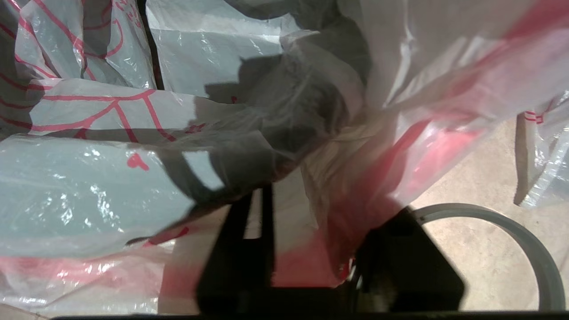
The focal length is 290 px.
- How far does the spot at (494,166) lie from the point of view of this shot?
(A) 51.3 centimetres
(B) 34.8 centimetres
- B
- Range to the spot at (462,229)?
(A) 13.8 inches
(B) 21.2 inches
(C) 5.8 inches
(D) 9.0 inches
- A
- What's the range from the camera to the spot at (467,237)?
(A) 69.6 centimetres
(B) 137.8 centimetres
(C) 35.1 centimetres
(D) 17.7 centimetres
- C
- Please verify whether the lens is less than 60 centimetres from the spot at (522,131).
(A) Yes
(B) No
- A
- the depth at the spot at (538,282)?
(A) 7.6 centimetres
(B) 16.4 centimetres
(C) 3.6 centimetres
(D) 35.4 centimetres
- D
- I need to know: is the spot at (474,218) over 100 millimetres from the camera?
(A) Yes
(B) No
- A
